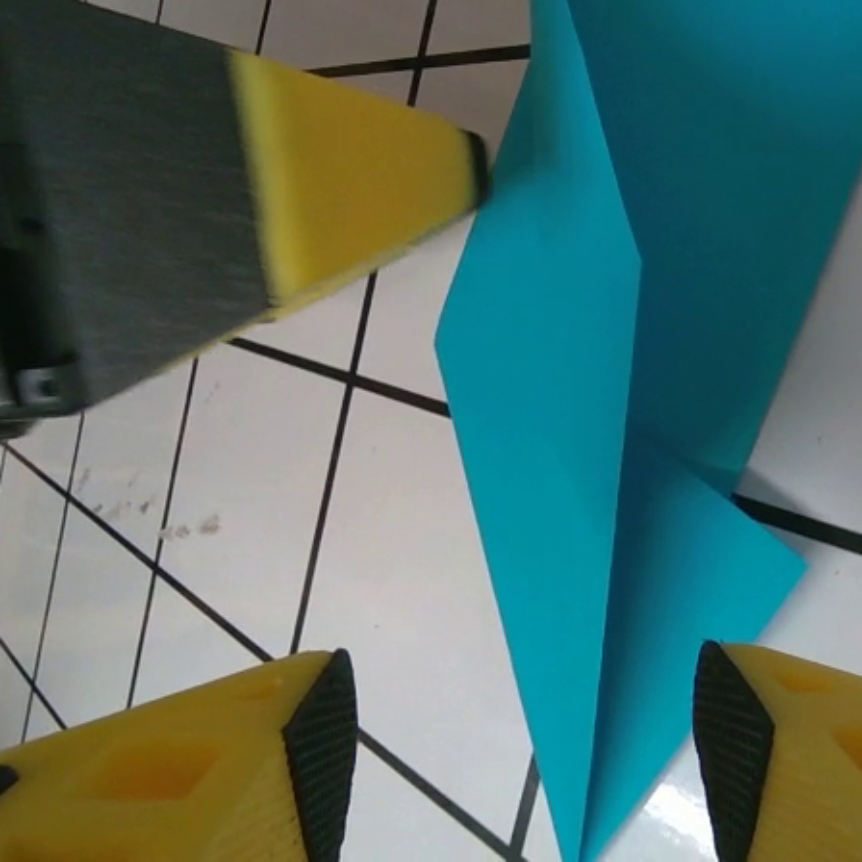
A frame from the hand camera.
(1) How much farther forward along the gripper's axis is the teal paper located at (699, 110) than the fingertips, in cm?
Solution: 10.0
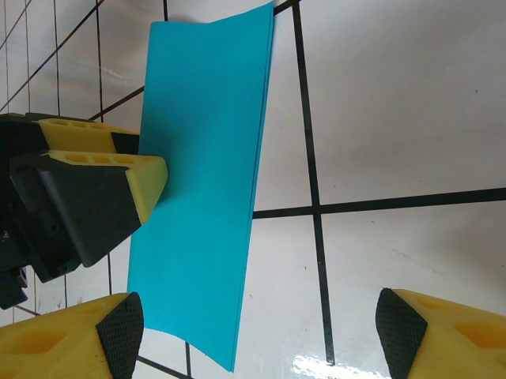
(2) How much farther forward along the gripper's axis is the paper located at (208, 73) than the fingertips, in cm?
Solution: 12.5
